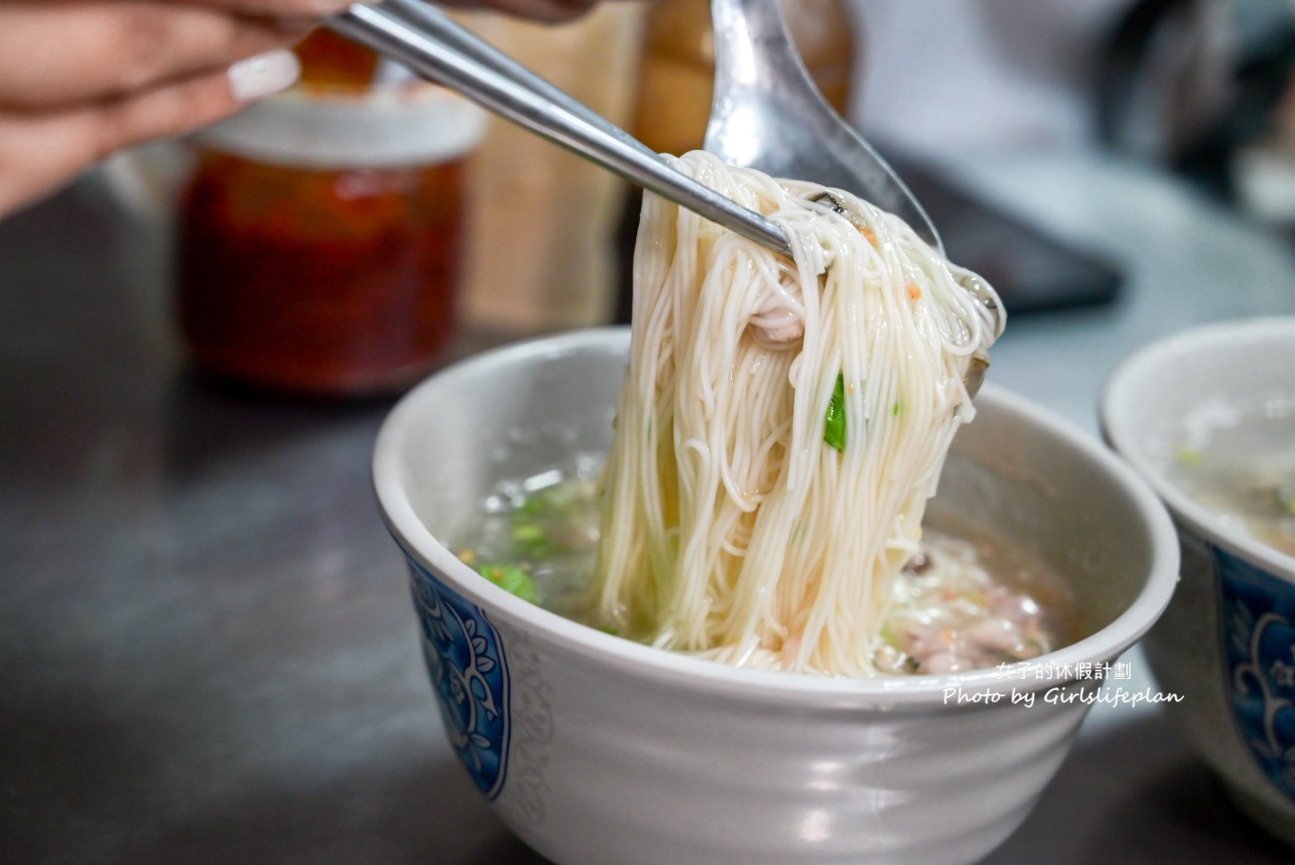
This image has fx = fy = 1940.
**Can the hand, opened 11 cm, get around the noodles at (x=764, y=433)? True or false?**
True

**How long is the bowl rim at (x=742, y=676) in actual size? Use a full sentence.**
The maximum extent of the bowl rim at (x=742, y=676) is roughly 14 cm.

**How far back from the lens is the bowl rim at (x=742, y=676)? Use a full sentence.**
The camera's distance to the bowl rim at (x=742, y=676) comes out to 34 cm.

